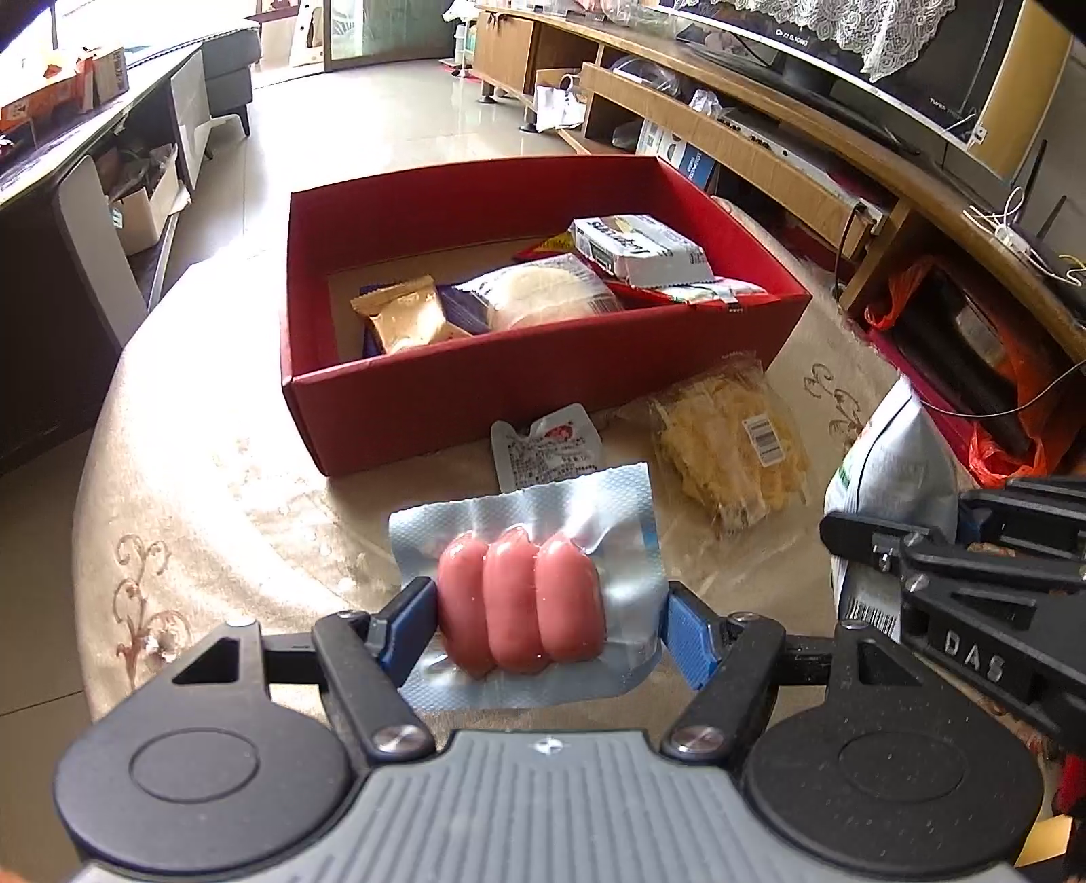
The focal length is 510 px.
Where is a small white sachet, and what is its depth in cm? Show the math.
Location: (546, 445)
Edge pixels: (494, 460), (599, 435)
Size in pixels = √((599 − 494)² + (460 − 435)²) = 108 px
Physical size ≈ 5.5 cm
Depth = focal length × physical size ÷ size in pixels = 510 × 5.5 ÷ 108 = 26.0 cm
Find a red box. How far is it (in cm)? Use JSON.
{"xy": [543, 380], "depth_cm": 23.0}
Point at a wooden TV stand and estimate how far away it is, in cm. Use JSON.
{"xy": [848, 170], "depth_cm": 50.7}
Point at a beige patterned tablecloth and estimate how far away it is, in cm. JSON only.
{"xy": [203, 475], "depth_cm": 21.6}
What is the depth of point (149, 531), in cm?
19.4
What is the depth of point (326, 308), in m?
0.28
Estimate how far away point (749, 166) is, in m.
0.57
